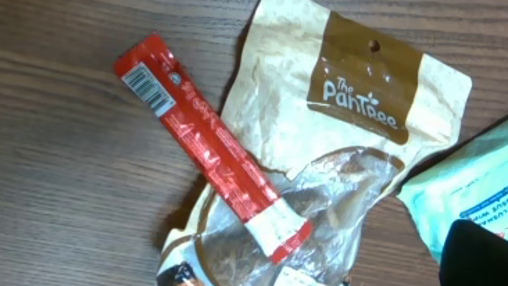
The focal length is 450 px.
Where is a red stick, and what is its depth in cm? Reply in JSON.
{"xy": [200, 147], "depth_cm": 26.8}
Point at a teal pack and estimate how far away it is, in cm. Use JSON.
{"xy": [505, 181], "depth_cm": 29.4}
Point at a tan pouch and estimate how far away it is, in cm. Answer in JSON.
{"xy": [358, 92], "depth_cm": 26.5}
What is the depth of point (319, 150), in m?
0.27
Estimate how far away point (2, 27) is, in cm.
25.5
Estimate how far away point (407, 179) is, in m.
0.31
